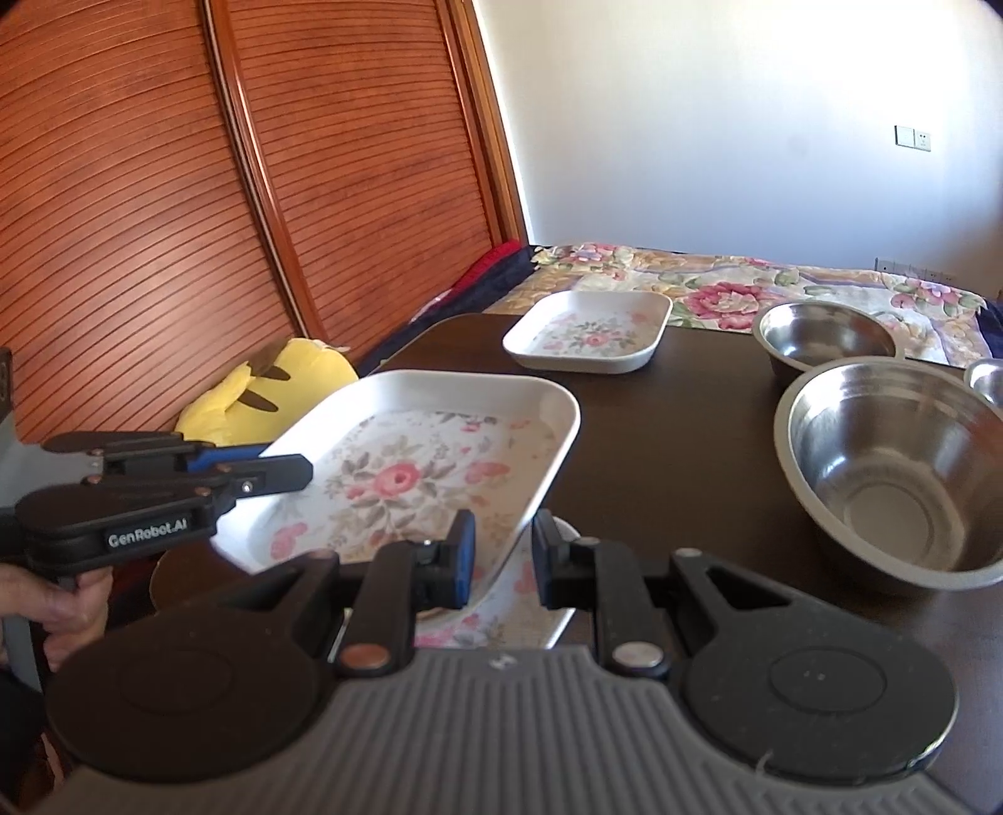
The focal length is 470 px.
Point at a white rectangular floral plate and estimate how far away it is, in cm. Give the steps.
Position in the image: (590, 332)
Endpoints: (508, 332), (662, 332)
Size in pixels = 662 - 508 = 154 px
True size ≈ 14.6 cm
Distance from the camera = focal length * true size / size in pixels = 470 * 14.6 / 154 = 44.6 cm
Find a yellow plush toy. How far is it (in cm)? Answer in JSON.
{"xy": [266, 394], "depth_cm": 70.6}
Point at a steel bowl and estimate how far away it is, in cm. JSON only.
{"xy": [889, 451], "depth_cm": 21.7}
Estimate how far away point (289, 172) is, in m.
0.760
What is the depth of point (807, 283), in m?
1.020
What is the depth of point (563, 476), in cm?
28.7
